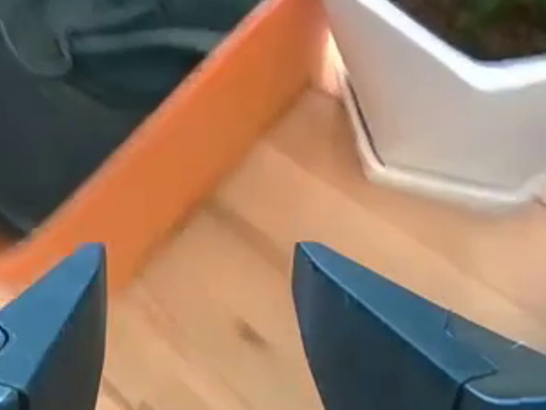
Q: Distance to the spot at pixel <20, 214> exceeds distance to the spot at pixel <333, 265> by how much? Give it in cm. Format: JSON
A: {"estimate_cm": 21.0}
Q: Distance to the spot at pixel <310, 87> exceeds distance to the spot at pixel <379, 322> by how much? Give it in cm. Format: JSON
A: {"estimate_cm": 28.3}
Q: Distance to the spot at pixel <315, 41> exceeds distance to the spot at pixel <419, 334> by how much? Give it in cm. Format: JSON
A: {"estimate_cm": 25.0}
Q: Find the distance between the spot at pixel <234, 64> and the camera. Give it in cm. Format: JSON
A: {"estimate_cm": 24.6}
